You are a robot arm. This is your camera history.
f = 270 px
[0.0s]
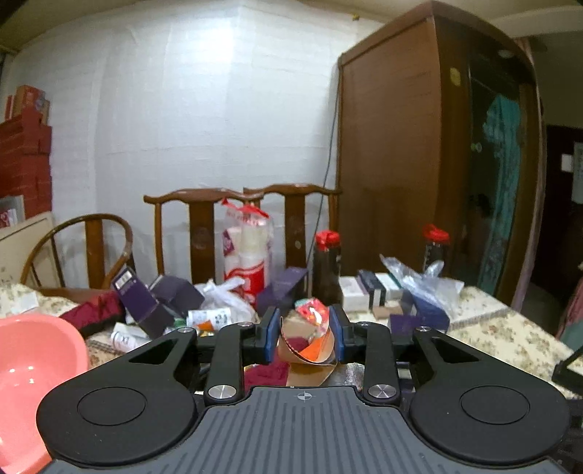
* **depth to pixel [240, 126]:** 131cm
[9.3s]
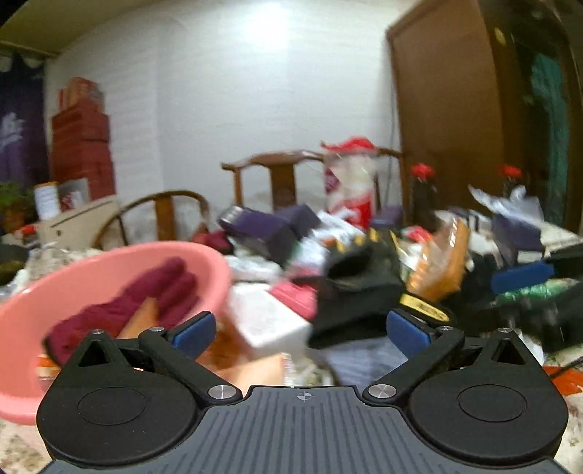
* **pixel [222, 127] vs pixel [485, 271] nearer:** Pixel [485, 271]
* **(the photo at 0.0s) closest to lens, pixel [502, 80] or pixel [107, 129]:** Pixel [502, 80]
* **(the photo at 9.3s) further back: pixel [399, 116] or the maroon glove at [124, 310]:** Pixel [399, 116]
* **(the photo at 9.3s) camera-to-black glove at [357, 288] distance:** 25cm
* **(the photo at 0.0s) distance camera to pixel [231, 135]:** 131cm
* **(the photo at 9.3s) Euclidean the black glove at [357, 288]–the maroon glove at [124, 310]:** 29cm
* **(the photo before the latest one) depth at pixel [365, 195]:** 133cm
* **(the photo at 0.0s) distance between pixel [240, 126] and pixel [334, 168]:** 60cm
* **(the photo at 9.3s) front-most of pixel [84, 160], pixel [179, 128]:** Pixel [84, 160]
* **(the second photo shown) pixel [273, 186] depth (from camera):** 112cm
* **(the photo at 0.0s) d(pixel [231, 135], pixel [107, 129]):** 73cm
